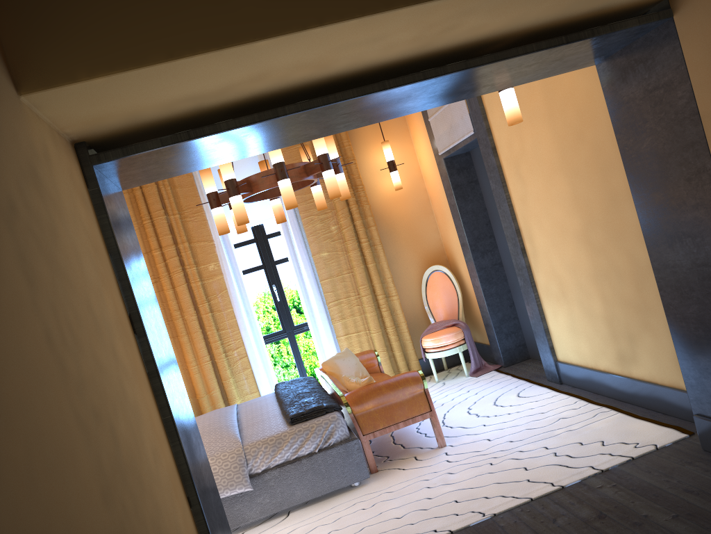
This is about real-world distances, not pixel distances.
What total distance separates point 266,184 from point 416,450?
2.22 metres

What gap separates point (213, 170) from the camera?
6.63 meters

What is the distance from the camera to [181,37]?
5.60 feet

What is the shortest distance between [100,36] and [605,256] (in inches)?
131

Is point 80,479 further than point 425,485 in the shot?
No

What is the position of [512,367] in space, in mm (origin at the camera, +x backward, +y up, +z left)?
(-6074, -862, -1552)

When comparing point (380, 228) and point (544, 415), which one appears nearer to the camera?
point (544, 415)

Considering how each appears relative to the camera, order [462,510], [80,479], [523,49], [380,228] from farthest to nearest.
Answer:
[380,228]
[462,510]
[523,49]
[80,479]

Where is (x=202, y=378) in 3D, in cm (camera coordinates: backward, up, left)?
(-618, -99, 154)

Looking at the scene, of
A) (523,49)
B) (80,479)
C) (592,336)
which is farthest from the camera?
(592,336)

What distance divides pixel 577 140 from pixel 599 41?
1320mm

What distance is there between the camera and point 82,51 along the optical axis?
1.66 metres

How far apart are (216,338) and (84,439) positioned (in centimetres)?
498

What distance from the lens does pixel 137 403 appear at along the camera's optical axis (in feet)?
6.20

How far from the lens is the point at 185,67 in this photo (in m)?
1.77

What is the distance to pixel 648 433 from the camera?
3655 mm

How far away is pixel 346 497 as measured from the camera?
13.4 ft

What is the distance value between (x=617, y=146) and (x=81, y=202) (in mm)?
2921

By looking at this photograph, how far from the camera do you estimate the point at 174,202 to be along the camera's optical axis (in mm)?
6151

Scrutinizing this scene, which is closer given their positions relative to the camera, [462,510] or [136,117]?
[136,117]

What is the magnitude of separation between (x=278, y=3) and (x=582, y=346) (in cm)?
369

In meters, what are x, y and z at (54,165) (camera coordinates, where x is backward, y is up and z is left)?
(-1.78, 0.33, 0.87)

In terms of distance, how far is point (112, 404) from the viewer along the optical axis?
1594mm
